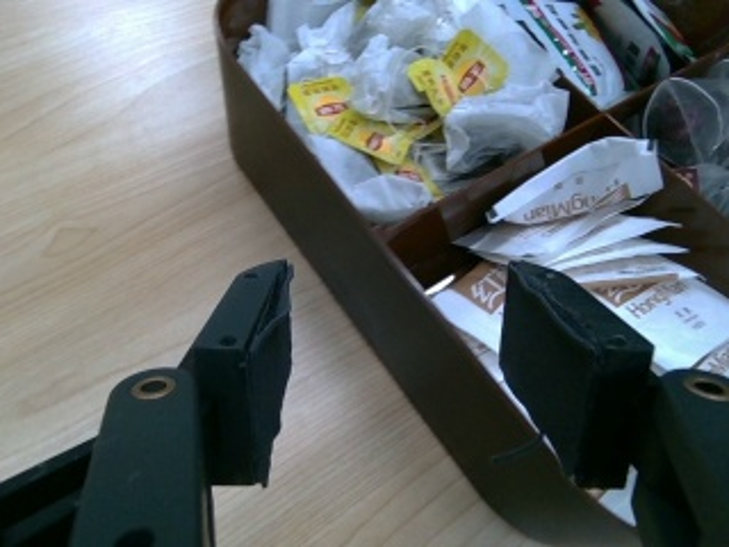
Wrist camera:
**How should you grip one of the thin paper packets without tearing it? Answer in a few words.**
Pinch gently by the edge.

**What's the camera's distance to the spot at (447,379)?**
approx. 15.1 cm

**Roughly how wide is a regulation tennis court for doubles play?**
A doubles tennis court is about 11 metres (36 feet) wide.

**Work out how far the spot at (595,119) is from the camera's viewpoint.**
approx. 20.1 cm

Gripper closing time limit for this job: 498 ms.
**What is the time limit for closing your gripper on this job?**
The gripper closing time limit is 498 ms.

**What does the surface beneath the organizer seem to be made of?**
It seems to be made of light wood or a wood-look laminate.

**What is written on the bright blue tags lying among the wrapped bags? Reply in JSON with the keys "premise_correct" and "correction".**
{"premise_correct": false, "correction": "The tags among the wrapped bags are yellow, not bright blue."}

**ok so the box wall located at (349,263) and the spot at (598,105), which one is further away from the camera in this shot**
the spot at (598,105)

